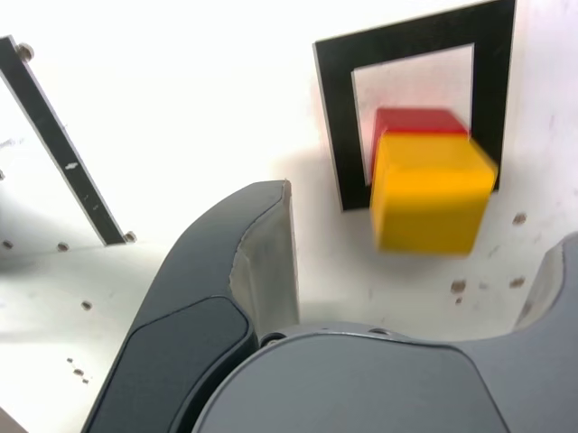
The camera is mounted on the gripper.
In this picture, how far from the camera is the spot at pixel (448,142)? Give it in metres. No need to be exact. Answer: approximately 0.15 meters
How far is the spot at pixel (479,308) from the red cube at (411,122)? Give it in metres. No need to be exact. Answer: approximately 0.18 meters
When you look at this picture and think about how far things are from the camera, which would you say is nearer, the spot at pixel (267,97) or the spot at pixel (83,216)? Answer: the spot at pixel (267,97)
